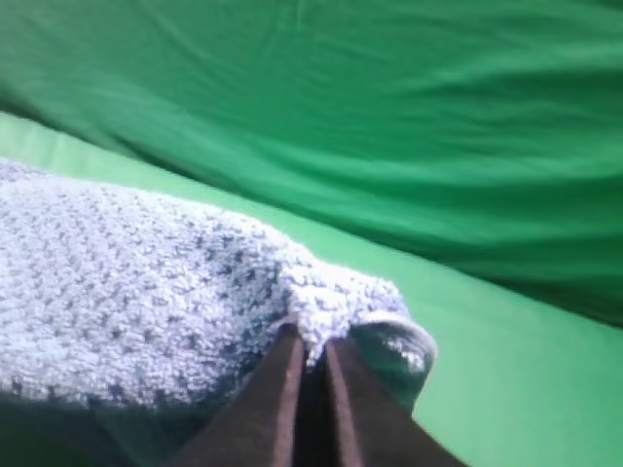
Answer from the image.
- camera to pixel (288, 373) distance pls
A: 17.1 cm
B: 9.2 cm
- B
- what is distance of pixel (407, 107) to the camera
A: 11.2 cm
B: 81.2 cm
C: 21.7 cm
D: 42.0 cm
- D
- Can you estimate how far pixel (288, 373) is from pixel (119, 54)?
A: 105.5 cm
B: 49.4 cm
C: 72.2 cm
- B
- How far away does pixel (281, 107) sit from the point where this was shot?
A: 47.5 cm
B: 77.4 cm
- A
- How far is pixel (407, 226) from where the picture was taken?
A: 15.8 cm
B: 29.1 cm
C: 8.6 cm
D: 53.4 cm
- D
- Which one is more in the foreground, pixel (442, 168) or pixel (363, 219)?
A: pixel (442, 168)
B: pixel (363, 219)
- A
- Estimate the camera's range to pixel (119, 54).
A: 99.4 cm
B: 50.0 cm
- B
